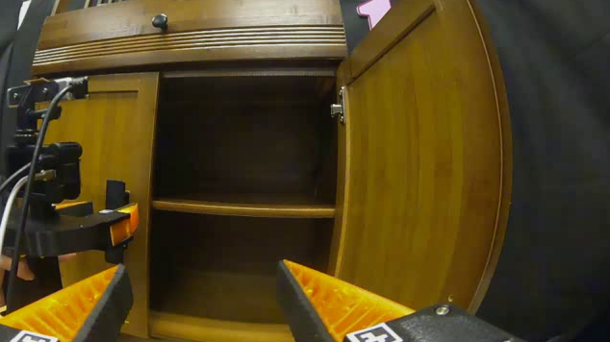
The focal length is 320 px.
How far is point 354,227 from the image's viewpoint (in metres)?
0.369

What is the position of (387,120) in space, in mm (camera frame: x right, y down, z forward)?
(83, -51, 292)

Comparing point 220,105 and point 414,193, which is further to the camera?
point 220,105

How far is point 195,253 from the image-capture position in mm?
794

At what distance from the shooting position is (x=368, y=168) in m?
0.342

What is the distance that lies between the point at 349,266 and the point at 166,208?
0.932ft

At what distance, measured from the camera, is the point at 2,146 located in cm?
79.3

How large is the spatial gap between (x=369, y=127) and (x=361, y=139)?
0.030 meters

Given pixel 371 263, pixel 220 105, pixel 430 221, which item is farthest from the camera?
pixel 220 105

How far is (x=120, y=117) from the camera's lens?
41.0 cm

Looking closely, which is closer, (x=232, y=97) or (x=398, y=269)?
(x=398, y=269)

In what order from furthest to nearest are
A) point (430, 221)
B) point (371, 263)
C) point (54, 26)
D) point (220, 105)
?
point (220, 105) → point (54, 26) → point (371, 263) → point (430, 221)

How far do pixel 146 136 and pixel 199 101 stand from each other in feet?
0.915

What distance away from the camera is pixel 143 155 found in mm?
416

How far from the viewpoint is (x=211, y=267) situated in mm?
800

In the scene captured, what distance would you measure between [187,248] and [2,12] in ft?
4.720

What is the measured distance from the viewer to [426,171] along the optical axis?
222 millimetres

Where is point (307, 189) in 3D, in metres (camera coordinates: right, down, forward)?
(0.008, 0.054, 0.790)

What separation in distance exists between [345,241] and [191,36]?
0.413m

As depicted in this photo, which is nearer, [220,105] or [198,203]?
[198,203]

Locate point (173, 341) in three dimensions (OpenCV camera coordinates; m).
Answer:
(-0.229, 0.432, 0.526)

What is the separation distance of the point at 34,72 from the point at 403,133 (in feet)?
2.018

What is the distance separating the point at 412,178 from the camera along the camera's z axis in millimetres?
243
